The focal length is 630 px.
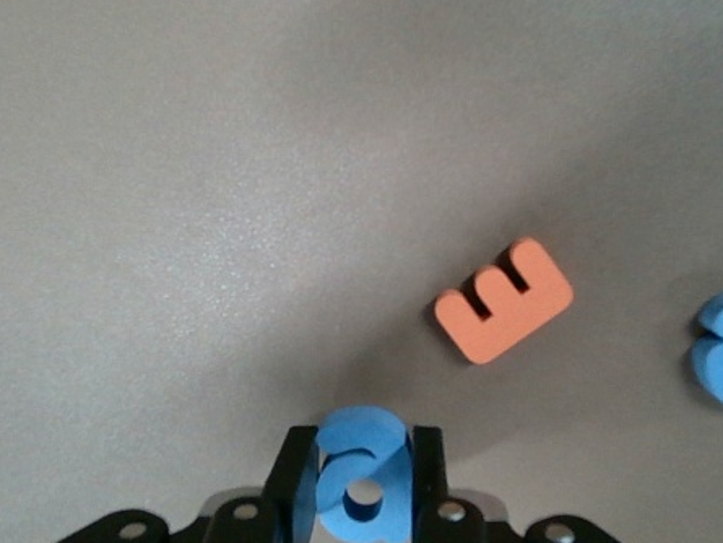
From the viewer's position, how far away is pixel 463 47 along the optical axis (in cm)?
15.3

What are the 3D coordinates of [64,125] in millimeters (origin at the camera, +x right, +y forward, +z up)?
(-77, 167, 38)

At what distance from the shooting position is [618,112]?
152mm

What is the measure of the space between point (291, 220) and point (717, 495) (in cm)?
13.8

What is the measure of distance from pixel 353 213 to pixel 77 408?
0.314 ft

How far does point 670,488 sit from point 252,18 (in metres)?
0.167

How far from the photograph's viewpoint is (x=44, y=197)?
6.75 inches

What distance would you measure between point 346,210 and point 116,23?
0.075m

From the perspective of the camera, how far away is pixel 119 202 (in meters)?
0.169

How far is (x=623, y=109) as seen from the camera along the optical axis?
0.151 metres

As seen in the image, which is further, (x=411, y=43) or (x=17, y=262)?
(x=17, y=262)

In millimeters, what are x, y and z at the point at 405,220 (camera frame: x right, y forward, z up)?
(11, 163, 13)

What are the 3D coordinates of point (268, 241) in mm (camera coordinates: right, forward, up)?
(-24, 167, 8)

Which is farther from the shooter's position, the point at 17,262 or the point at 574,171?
the point at 17,262

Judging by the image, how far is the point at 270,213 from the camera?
16.6 centimetres

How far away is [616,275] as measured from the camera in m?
0.160

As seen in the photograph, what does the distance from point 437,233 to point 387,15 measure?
0.056 meters

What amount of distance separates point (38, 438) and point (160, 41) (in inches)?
4.55

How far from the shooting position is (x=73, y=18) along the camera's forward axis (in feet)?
0.529

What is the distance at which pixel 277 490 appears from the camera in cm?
13.3
